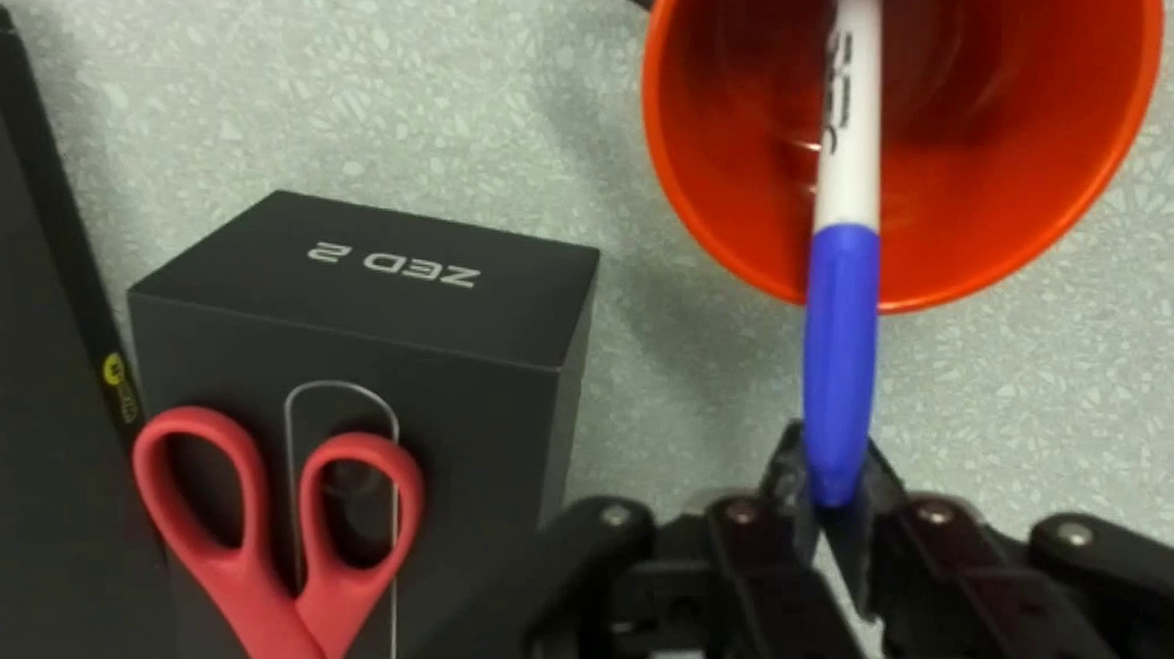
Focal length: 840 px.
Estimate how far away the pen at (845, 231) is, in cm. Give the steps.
True size ≈ 1.1 cm
Edge pixels: (814, 230), (878, 233)
Size in pixels = √((878 - 814)² + (233 - 230)²) = 64 px
Distance = focal length · true size / size in pixels = 840 · 1.1 / 64 = 14.4 cm
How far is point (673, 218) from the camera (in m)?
0.254
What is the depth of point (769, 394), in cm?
28.4
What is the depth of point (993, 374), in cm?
27.2
